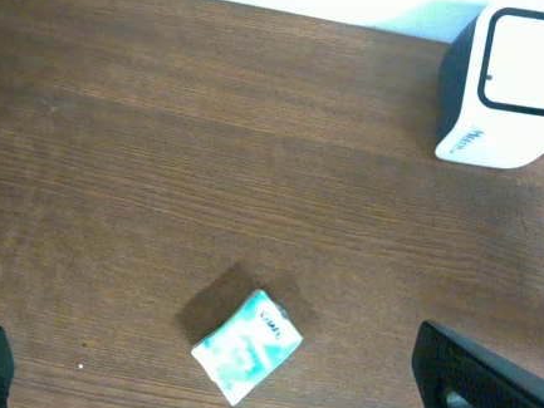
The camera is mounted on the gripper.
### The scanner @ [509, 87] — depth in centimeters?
34.7

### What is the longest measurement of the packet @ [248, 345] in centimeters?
7.8

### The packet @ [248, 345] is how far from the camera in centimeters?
31.7

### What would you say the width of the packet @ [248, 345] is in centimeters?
5.2

